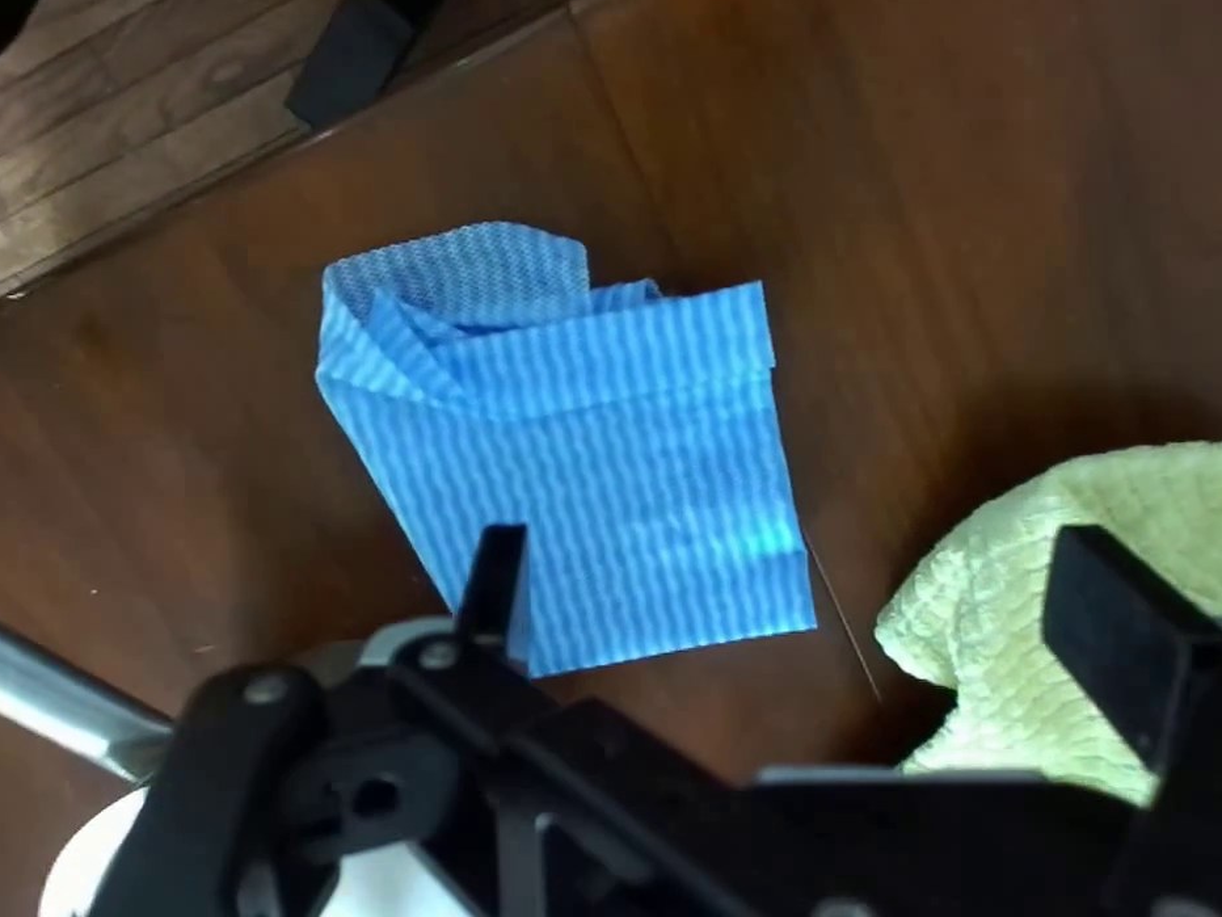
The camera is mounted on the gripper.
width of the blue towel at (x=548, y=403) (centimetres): 14.2
